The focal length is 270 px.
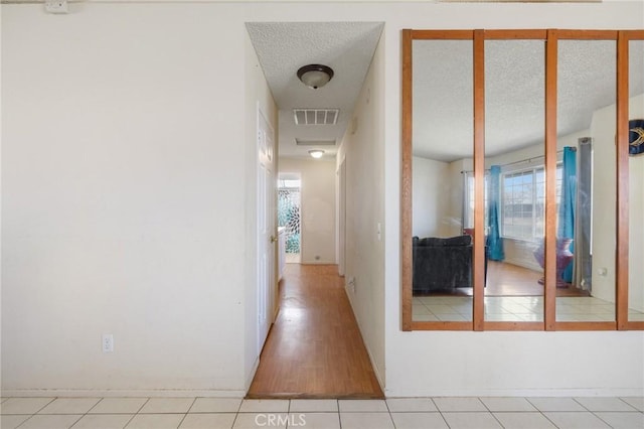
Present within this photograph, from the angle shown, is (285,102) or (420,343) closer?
(420,343)

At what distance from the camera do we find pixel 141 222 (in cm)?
181

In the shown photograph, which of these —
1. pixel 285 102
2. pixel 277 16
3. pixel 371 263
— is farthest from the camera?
pixel 285 102

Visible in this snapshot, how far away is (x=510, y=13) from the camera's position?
1797 millimetres

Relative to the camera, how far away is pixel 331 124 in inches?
148

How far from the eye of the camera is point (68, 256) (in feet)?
5.93

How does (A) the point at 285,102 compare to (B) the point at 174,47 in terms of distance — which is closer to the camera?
(B) the point at 174,47

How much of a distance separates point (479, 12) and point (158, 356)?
3107mm

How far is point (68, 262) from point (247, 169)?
4.34 feet

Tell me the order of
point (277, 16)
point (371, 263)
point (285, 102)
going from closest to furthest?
1. point (277, 16)
2. point (371, 263)
3. point (285, 102)

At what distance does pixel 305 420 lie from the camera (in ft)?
5.29

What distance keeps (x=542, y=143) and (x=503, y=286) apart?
102 cm

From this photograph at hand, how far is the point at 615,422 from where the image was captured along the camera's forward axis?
1.60m

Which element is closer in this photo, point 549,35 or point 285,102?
point 549,35

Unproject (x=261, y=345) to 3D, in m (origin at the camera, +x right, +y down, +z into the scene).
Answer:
(-0.52, 1.13, 2.35)

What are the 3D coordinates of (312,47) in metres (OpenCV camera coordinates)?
(-0.07, -1.24, 2.04)

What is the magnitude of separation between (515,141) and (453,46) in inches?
30.6

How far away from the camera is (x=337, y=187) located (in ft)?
19.8

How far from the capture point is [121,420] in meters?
1.61

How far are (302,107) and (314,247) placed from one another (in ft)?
12.3

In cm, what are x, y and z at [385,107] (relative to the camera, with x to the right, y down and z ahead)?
(42, -71, 181)

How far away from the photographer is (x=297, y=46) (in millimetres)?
2035

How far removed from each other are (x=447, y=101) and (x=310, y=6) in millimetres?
1106
